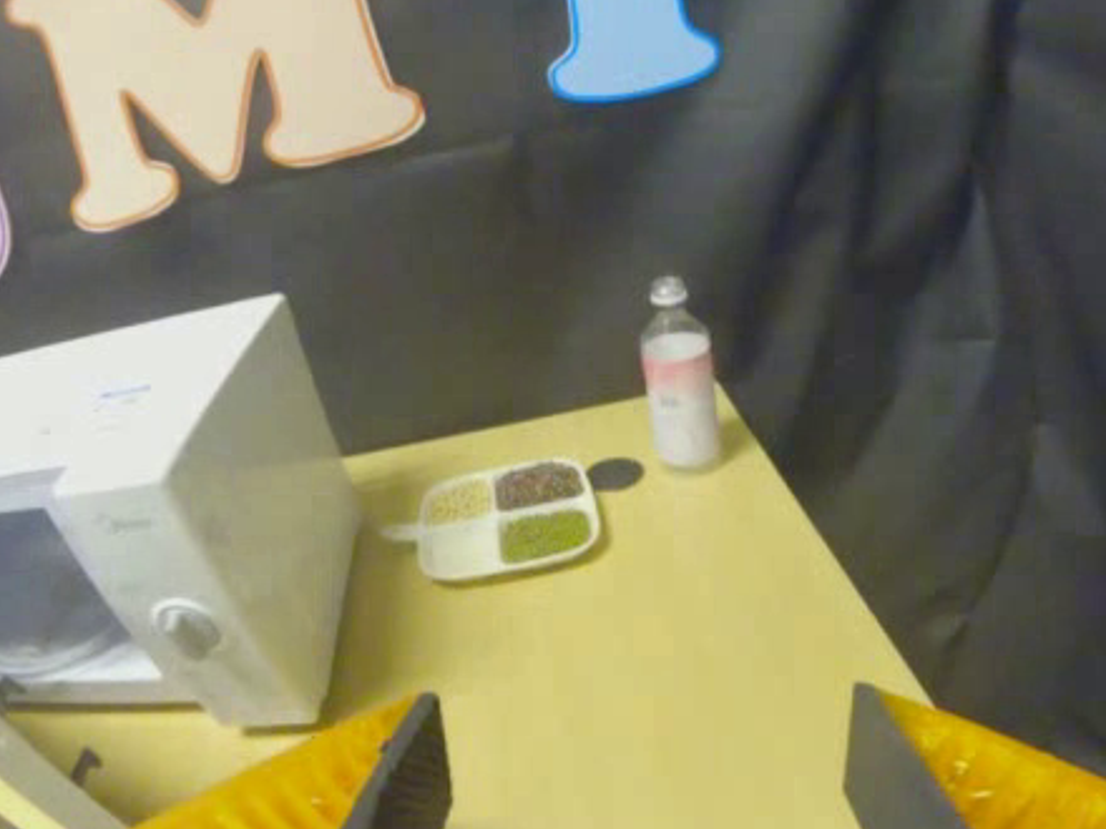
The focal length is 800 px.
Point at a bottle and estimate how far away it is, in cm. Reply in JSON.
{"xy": [684, 408], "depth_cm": 68.2}
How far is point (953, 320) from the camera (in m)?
0.871
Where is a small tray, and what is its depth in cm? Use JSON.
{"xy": [483, 538], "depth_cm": 64.6}
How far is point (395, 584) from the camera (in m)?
0.616
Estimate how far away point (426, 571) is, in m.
0.617
